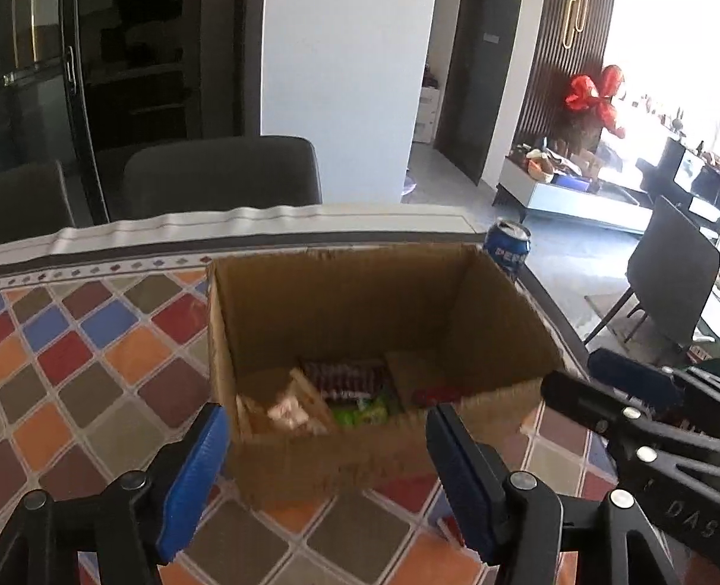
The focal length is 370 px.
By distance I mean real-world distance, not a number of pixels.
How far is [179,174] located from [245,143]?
0.132 metres

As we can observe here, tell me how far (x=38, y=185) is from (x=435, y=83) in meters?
3.476

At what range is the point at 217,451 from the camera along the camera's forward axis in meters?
0.094

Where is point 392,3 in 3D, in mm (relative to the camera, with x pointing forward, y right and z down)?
(993, 141, -1024)

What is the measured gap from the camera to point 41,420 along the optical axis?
26.0cm

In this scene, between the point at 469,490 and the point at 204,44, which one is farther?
the point at 204,44

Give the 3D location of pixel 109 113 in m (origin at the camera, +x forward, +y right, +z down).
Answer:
(2.356, -2.133, -1.627)

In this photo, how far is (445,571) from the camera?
0.234 metres

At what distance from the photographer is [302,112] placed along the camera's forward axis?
1.209 metres

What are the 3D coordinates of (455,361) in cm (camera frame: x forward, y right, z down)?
(37.7, 10.3, 7.2)

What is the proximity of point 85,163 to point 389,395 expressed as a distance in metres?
1.534

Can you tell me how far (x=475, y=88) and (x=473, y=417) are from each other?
330.6cm

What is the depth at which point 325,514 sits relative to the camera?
10.40 inches

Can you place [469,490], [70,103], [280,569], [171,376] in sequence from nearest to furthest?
[469,490]
[280,569]
[171,376]
[70,103]

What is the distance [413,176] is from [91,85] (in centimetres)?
289.6

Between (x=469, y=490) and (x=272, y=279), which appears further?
(x=272, y=279)

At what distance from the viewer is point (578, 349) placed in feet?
1.498

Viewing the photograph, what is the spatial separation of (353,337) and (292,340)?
0.197 feet

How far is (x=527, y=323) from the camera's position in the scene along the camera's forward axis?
0.270 metres

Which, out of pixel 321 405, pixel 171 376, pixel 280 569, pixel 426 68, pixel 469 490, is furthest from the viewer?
pixel 426 68

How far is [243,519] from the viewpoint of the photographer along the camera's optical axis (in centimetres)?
24.8

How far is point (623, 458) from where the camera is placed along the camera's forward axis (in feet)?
0.278

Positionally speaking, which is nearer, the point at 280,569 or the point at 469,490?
the point at 469,490
